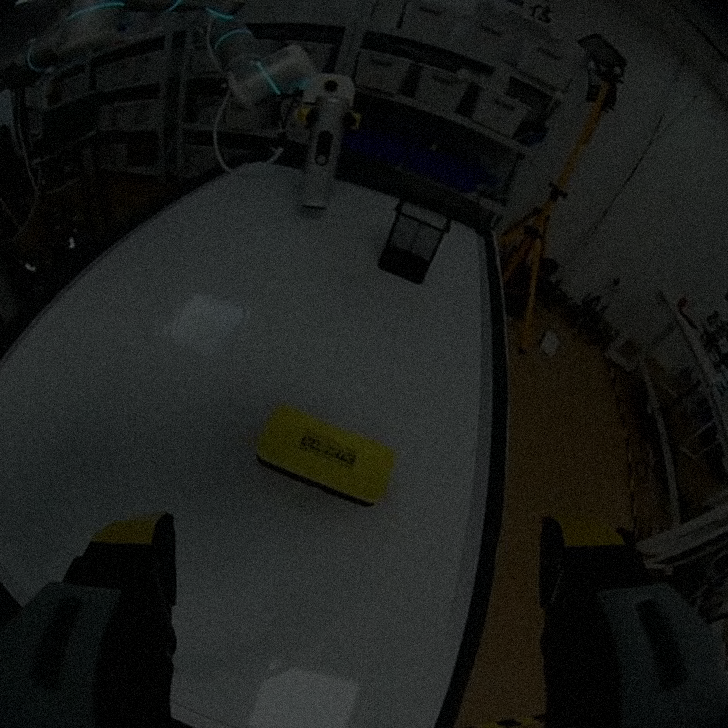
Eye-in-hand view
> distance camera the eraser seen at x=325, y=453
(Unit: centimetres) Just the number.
25.7
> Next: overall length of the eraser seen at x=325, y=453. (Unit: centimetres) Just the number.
11.1
